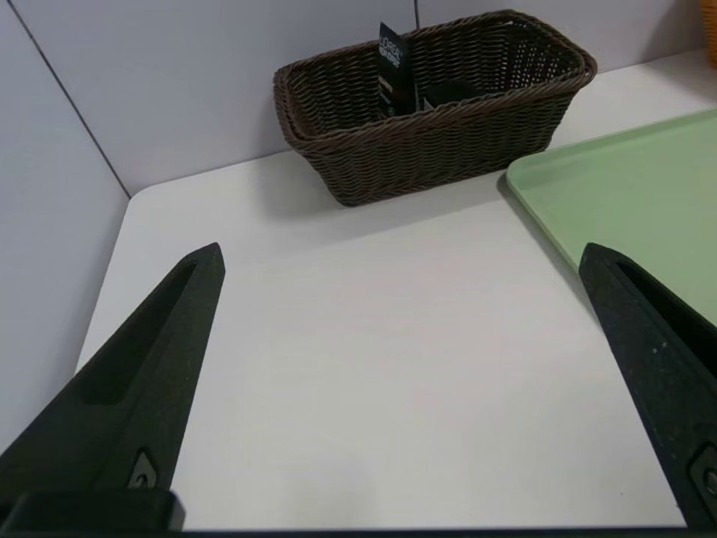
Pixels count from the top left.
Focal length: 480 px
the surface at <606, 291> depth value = 108 mm
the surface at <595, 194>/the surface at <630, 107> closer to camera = The surface at <595, 194>
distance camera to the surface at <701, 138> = 477 mm
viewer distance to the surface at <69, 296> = 470 mm
